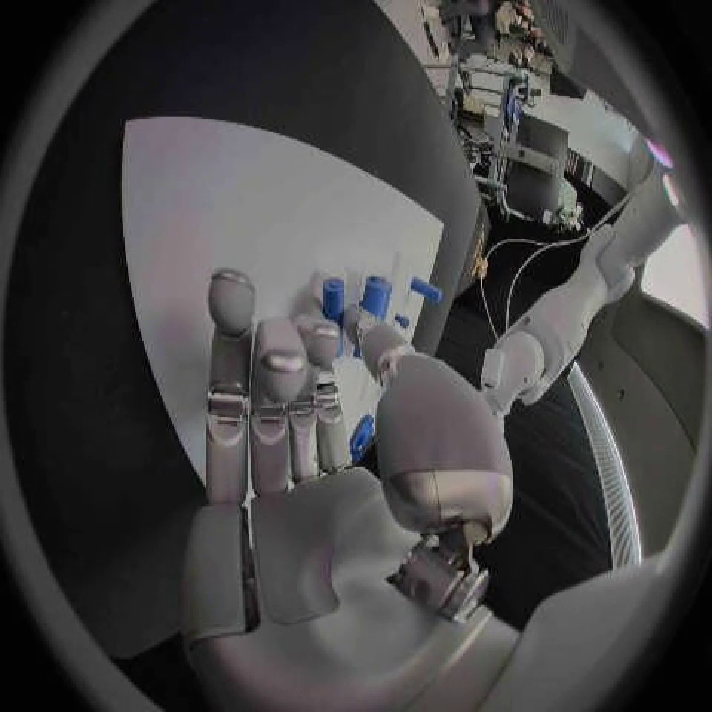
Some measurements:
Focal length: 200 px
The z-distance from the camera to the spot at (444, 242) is 33.2 centimetres.
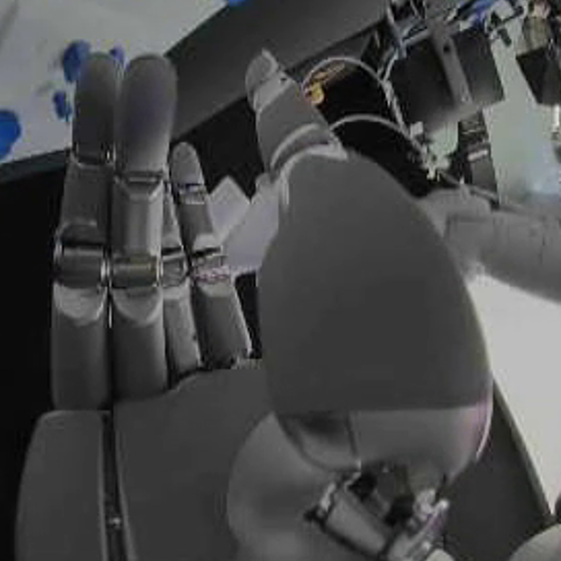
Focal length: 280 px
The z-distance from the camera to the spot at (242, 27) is 25.7 centimetres.
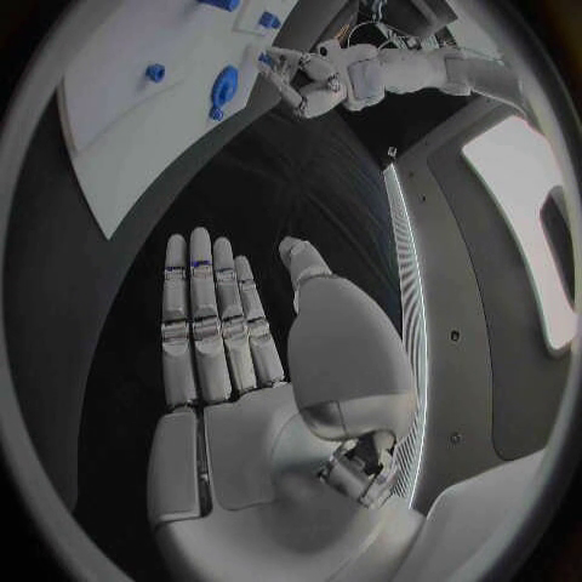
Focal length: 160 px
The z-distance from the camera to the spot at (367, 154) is 222.2 centimetres.
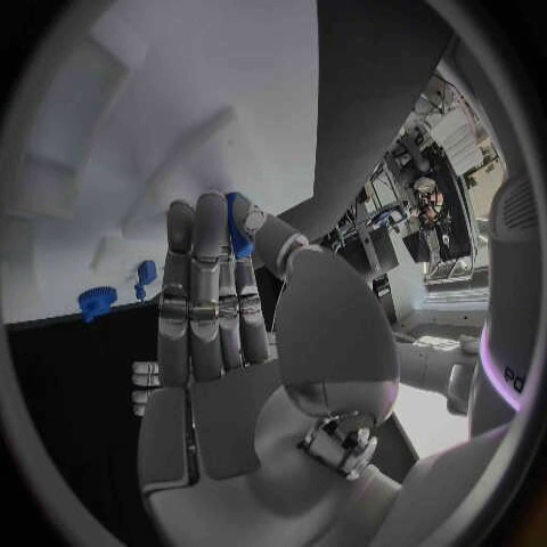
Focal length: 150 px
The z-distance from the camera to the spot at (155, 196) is 7.9 centimetres.
